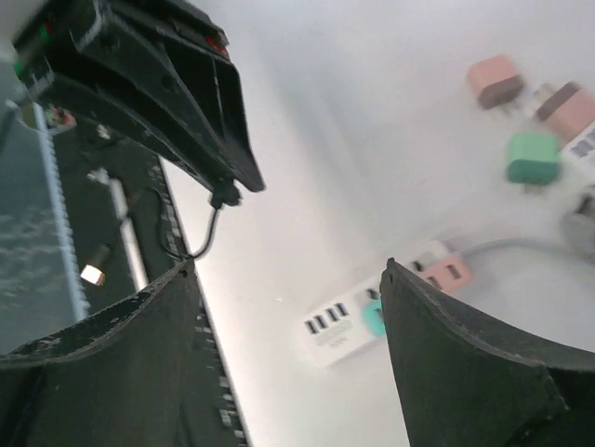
* **pixel (570, 150) z-depth:** 15.1 inches
* **closer: pixel (27, 205) or pixel (103, 368):** pixel (103, 368)
* **farther of pixel (45, 321) and pixel (105, 70):** pixel (45, 321)
* **spatial distance pixel (27, 205) to pixel (103, 368):** 18.9 inches
* **true distance pixel (345, 223) to pixel (570, 150):** 8.9 inches
* **point-to-point distance pixel (105, 70)–pixel (271, 250):** 10.1 inches
